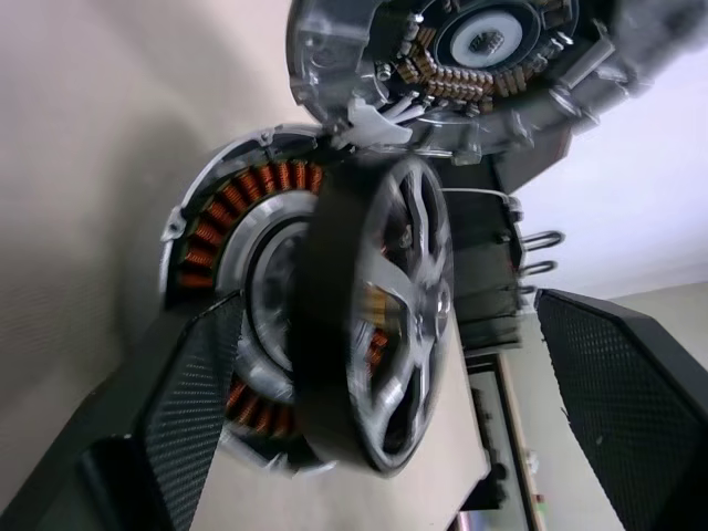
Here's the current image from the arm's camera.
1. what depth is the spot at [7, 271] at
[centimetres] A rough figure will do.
It's about 8 cm away.
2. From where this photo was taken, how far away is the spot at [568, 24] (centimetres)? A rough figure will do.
Looks like 11 cm.
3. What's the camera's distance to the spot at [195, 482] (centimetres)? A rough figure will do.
Looks like 7 cm.
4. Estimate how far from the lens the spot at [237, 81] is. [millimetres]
Around 183 mm.
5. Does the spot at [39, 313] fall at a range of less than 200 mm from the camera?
Yes
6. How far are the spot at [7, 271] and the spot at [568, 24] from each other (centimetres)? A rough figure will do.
roughly 14 cm
